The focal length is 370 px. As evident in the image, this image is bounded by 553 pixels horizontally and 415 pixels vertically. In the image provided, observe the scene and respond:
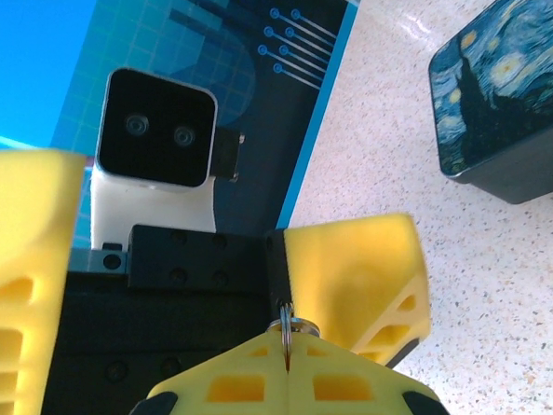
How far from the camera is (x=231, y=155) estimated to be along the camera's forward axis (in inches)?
6.55

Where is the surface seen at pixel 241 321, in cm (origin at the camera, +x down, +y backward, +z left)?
(4.2, -13.4, 1.3)

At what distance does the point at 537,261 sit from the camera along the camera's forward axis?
25.7cm

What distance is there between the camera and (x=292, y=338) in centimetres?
8.4

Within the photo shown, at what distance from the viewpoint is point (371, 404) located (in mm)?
59

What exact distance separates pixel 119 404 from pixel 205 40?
66.3cm

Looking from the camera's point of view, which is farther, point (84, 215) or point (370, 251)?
point (84, 215)

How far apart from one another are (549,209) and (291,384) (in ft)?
0.918

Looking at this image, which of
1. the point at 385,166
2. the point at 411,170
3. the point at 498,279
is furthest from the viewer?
the point at 385,166

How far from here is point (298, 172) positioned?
717 millimetres

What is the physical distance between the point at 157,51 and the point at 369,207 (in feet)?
1.483

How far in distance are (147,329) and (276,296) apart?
0.152ft

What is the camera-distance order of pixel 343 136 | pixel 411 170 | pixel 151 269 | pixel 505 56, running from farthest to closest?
1. pixel 343 136
2. pixel 411 170
3. pixel 505 56
4. pixel 151 269

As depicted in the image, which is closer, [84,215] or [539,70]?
[539,70]

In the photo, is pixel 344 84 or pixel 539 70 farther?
pixel 344 84

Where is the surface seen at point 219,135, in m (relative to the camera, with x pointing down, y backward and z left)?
(-0.031, -0.161, 0.025)

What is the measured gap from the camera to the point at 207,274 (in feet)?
0.440

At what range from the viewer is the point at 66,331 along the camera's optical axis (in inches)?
4.25

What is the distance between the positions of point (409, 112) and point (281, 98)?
32.8cm

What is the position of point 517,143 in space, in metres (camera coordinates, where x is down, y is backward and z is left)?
(-0.039, -0.220, -0.148)

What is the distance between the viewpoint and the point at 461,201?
1.097 ft

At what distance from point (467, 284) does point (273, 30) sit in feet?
1.937

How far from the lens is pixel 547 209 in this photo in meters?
0.262
